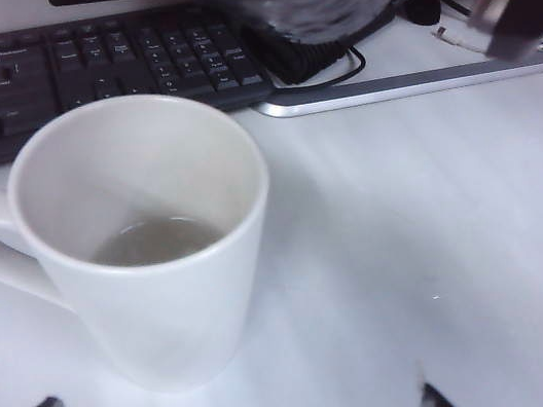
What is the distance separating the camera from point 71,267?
137mm

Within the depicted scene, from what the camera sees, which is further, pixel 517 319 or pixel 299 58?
pixel 299 58

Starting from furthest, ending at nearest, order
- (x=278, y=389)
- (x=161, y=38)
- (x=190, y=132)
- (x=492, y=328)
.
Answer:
(x=161, y=38) > (x=492, y=328) > (x=278, y=389) > (x=190, y=132)

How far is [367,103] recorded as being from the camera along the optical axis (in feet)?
1.287

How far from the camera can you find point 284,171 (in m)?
0.336

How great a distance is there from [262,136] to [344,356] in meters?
0.179

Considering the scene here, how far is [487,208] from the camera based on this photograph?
0.325 m

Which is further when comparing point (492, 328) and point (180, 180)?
point (492, 328)

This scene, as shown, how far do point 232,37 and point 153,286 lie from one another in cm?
28.7

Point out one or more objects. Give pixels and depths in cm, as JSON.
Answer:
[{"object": "black keyboard", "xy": [80, 74], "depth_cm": 33.9}, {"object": "white cup", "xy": [142, 239], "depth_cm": 23.0}]

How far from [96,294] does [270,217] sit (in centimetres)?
17.1

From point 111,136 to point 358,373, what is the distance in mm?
169

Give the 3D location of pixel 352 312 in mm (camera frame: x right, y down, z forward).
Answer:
(47, 63, 266)

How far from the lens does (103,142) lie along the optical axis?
0.618 feet

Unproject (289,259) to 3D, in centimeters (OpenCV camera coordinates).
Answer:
(1.1, 3.5, 28.7)

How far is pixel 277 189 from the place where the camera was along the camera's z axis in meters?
0.324

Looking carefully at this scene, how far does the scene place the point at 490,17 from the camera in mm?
96

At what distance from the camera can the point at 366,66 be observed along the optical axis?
0.423 metres
